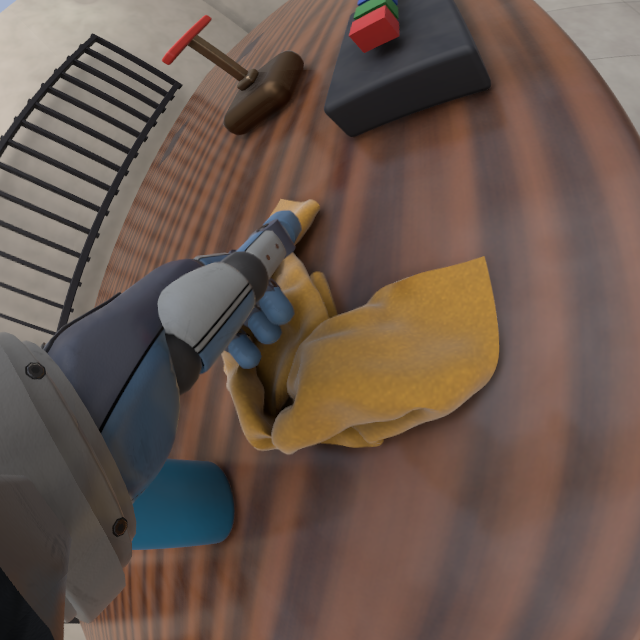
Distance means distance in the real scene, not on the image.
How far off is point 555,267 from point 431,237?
0.066 m

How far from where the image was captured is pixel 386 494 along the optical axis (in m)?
0.129

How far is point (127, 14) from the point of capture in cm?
172.6

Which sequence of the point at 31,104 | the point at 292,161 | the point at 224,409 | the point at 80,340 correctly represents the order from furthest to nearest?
the point at 31,104 > the point at 292,161 > the point at 224,409 > the point at 80,340

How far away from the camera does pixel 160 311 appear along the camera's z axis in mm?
76

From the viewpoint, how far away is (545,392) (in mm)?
99

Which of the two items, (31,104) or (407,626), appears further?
(31,104)

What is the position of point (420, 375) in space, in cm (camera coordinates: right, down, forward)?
(3.8, 2.1, 11.4)

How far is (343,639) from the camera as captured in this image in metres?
0.108

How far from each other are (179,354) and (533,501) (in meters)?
0.131

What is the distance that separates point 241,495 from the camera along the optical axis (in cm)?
19.0

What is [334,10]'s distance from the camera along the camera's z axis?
1.332 ft

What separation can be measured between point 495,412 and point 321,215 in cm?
17.0

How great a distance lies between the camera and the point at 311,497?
154 millimetres

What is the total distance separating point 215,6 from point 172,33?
117.7 centimetres

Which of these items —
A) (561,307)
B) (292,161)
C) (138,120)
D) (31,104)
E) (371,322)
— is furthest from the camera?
(138,120)

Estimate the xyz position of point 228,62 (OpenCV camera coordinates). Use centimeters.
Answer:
(-12.0, -33.7, 30.9)

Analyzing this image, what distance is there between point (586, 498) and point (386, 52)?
0.927ft

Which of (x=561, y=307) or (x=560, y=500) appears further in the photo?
(x=561, y=307)

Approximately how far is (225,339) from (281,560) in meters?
0.153

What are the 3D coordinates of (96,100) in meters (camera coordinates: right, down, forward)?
(-1.864, -1.831, 1.742)

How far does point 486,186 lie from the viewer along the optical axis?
0.139m

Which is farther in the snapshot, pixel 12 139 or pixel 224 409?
pixel 12 139
